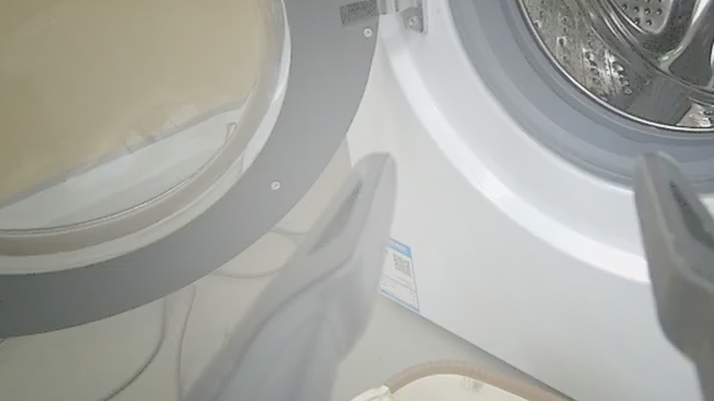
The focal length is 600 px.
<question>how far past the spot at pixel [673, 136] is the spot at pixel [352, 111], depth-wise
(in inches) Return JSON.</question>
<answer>{"result_in": 3.7}</answer>
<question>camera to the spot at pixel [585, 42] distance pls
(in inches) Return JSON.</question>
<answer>{"result_in": 29.5}</answer>
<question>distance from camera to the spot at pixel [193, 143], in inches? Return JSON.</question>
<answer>{"result_in": 17.8}</answer>
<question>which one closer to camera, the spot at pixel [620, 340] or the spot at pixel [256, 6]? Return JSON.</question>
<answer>{"result": "spot at pixel [256, 6]"}</answer>
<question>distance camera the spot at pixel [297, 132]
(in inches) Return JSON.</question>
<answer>{"result_in": 20.7}</answer>
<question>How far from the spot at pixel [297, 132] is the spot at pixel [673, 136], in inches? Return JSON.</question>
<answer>{"result_in": 12.3}</answer>
